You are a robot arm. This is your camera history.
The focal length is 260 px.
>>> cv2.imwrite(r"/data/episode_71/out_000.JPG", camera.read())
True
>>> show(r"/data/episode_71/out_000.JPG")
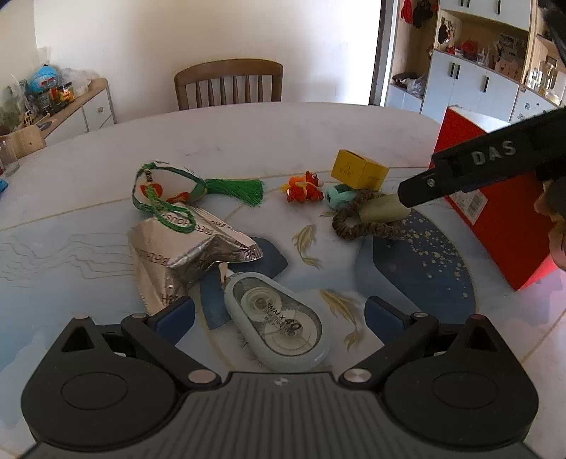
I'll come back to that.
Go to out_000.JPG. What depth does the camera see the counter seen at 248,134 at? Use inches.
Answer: 15.4
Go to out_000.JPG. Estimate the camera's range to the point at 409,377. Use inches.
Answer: 2.1
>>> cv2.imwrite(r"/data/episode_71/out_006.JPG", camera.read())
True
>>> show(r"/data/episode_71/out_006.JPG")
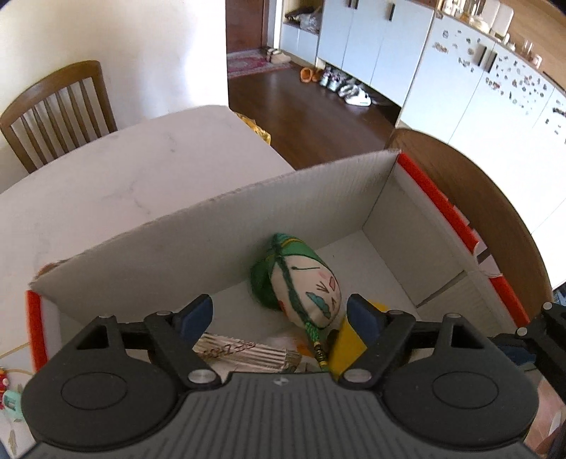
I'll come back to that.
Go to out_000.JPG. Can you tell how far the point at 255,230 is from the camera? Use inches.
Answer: 9.5
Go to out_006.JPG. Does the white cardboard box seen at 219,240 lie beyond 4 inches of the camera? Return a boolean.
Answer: True
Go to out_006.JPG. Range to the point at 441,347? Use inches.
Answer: 2.6
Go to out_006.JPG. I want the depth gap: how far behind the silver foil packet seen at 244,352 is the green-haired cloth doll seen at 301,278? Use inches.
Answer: 1.1
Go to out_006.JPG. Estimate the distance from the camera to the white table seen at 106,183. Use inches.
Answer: 11.4
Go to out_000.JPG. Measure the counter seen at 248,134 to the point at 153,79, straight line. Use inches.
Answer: 34.9
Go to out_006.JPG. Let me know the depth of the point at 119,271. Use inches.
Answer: 5.5
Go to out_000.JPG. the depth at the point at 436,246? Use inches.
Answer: 9.1
